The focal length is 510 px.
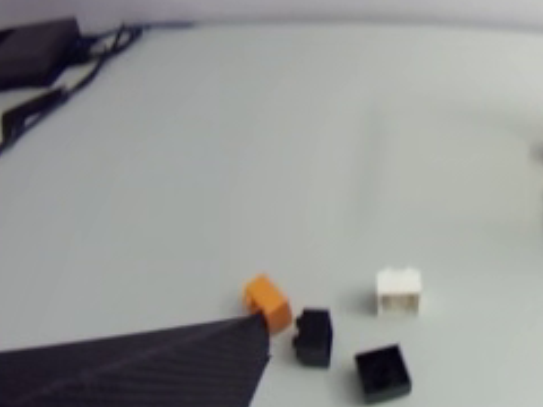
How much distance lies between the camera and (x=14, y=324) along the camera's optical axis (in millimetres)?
422

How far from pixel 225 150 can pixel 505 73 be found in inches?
13.85

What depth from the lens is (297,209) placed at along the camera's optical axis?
46.5 centimetres

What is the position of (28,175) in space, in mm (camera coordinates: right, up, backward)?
(-297, 31, -569)

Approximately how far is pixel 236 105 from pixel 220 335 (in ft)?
1.709

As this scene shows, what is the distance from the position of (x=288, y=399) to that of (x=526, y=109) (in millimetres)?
405

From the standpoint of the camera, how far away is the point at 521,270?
14.83 inches

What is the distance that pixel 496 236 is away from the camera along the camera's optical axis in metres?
0.405

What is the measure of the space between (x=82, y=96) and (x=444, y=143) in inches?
19.05

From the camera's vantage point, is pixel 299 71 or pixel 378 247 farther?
pixel 299 71

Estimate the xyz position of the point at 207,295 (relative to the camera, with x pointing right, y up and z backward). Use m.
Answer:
(-0.055, -0.074, -0.415)

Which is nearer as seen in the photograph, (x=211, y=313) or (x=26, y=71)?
(x=211, y=313)

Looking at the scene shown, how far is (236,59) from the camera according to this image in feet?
2.196

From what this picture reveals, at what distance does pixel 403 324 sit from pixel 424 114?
26.2 cm

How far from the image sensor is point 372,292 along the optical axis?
390 millimetres

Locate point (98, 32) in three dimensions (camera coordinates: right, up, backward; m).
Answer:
(-0.311, 0.282, -0.818)

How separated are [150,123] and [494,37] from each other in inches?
18.51

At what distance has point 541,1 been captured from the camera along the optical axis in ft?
1.997

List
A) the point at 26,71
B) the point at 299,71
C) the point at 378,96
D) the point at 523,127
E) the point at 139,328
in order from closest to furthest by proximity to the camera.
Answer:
the point at 139,328, the point at 523,127, the point at 378,96, the point at 299,71, the point at 26,71

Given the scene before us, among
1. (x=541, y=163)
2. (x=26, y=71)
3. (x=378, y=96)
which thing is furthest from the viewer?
(x=26, y=71)

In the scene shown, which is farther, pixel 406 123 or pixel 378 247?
pixel 406 123

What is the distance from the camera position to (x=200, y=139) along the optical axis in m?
0.559

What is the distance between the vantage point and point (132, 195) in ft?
1.680
